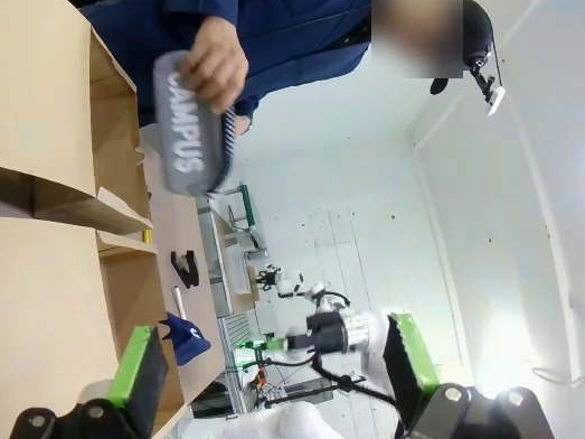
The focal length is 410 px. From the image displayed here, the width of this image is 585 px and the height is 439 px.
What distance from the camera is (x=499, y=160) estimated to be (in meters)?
2.407

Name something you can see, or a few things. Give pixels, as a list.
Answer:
- grey pouch (186, 139)

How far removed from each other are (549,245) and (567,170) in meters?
0.455

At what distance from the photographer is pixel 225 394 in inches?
87.78

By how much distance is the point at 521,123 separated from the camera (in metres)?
2.086

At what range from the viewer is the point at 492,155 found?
97.37 inches

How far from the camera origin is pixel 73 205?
39.4cm

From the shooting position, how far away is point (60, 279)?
303 mm

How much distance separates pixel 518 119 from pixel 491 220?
77.4 centimetres

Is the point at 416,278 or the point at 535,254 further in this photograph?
the point at 416,278

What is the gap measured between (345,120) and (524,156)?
1.725 metres

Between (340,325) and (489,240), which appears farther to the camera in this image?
(489,240)

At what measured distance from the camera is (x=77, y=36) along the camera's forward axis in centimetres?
38.0

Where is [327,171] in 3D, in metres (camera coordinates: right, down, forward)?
(0.327, -0.445, 3.787)

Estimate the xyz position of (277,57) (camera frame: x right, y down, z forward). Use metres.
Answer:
(-0.027, -0.330, 0.787)

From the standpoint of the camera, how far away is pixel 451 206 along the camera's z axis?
10.501ft

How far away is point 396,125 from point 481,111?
48.44 inches

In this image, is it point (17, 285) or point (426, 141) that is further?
point (426, 141)
